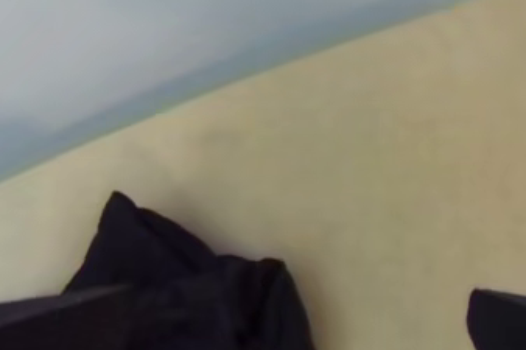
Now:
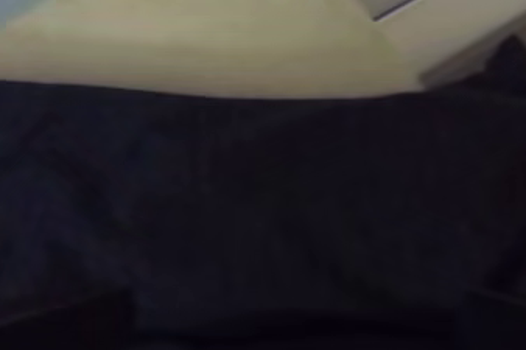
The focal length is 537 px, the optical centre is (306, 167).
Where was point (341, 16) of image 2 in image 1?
out of view
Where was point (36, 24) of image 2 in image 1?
[437, 20]
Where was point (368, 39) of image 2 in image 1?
out of view
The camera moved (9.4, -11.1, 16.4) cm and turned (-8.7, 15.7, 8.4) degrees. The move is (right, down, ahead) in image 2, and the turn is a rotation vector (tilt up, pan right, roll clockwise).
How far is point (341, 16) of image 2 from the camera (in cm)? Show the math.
In image 1: out of view, so can't triangulate
Depth by eye ≈ 21.8 cm
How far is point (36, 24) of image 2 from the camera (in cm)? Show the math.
In image 1: (437, 20)
Lens distortion: too large to triangulate
Depth by eye ≈ 21.3 cm
